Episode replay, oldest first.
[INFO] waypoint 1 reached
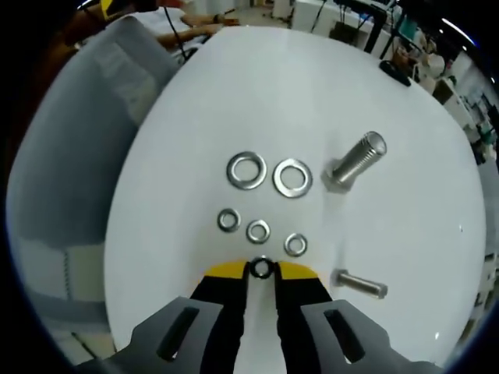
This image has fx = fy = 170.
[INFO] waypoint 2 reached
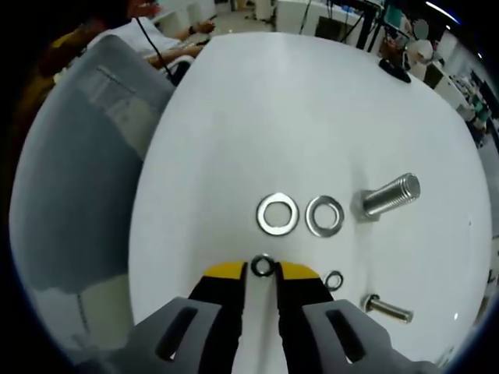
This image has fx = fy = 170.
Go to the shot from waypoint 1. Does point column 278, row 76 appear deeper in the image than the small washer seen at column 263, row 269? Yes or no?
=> yes
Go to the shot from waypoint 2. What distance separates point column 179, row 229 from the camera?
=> 133 millimeters
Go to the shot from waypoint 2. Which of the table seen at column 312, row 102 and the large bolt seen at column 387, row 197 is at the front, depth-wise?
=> the large bolt
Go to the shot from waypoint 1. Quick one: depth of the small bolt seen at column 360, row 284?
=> 80 millimeters
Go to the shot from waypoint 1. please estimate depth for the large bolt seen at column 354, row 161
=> 99 millimeters
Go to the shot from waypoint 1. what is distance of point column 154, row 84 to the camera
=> 190 millimeters
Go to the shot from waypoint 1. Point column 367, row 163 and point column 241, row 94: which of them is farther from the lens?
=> point column 241, row 94
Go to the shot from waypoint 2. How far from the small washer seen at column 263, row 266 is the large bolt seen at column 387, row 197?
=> 108 millimeters
